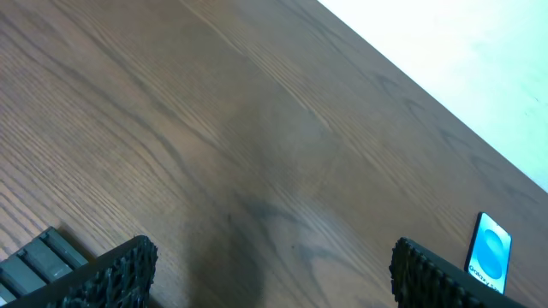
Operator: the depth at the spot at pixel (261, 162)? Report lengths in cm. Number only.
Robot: 42.4
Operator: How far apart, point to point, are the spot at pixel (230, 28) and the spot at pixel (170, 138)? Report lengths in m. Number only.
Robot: 0.280
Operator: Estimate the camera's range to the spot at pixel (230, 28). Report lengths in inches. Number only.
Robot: 21.5
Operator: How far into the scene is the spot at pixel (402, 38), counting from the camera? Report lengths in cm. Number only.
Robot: 67.0
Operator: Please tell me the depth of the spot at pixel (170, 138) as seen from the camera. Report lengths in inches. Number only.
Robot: 15.3
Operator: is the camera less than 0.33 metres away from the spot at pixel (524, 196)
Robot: no
